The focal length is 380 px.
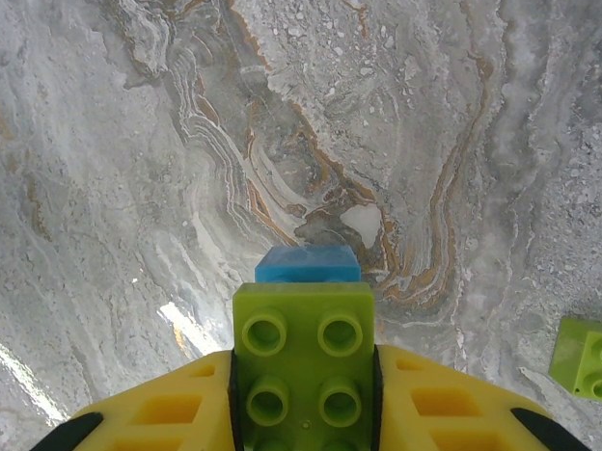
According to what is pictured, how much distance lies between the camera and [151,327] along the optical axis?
0.647 ft

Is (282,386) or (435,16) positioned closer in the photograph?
(282,386)

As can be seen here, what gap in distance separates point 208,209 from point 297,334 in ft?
0.390

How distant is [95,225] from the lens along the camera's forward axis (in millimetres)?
193

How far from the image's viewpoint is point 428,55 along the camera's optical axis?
0.578 feet

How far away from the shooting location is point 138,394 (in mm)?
70

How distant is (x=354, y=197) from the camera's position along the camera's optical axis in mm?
185

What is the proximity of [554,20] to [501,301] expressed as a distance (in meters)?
0.134

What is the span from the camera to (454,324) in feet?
0.619

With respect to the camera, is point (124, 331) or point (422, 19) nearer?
point (422, 19)

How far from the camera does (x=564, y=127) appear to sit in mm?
176

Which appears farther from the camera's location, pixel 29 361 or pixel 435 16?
pixel 29 361

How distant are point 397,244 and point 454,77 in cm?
8.3

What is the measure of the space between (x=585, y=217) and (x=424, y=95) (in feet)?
0.320

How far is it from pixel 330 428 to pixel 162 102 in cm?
16.4

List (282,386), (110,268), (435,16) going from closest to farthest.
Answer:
1. (282,386)
2. (435,16)
3. (110,268)

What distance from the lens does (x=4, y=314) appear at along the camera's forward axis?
20.1 centimetres

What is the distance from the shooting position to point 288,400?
8.4 cm

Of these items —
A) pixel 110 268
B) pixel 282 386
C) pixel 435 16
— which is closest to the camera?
pixel 282 386

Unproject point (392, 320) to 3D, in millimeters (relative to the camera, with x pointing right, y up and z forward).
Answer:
(46, -48, 190)

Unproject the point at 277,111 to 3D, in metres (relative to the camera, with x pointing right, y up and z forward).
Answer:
(-0.011, 0.055, 0.182)

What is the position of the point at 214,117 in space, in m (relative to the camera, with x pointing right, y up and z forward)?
(-0.042, 0.053, 0.184)

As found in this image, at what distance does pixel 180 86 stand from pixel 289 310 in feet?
0.471
